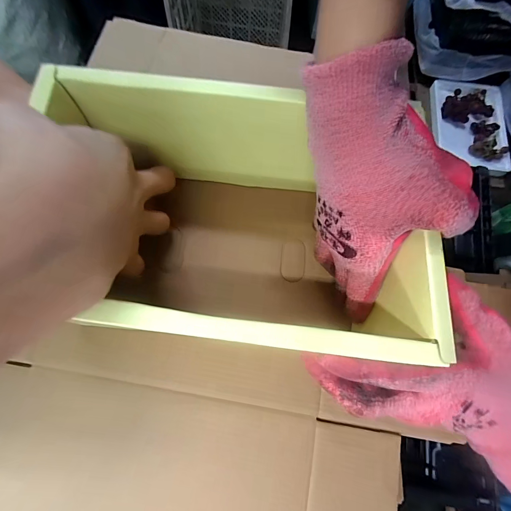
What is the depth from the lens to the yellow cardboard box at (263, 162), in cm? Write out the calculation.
Opposite edges: (41, 69), (453, 363)
True span parallel to the image plane ≈ 34.9 cm
Span in the image = sqrt((453 - 41)^2 + (363 - 69)^2) = 506 px
Focal length ≈ 300 px
Distance from the camera = focal length * true span / span in the image = 300 * 34.9 / 506 = 20.7 cm
